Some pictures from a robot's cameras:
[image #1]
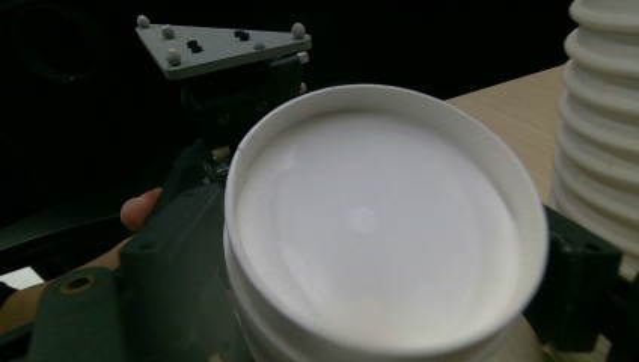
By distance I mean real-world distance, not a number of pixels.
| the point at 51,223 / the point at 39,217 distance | 4.4 cm |
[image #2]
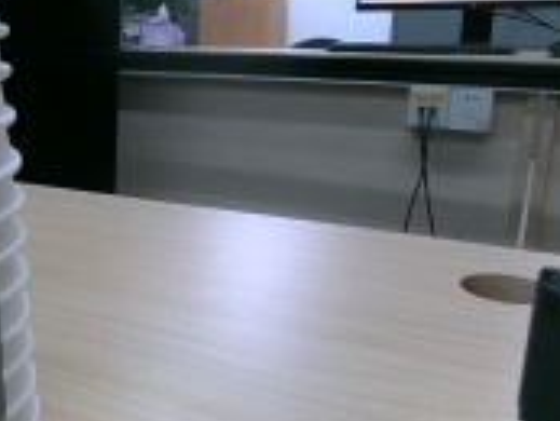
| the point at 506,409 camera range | 26.8 cm |
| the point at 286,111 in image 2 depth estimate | 168.6 cm |
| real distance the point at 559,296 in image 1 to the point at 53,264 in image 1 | 45.6 cm |
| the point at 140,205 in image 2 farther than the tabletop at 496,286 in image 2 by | 15.0 cm |
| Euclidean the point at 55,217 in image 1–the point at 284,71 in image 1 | 37.3 cm |
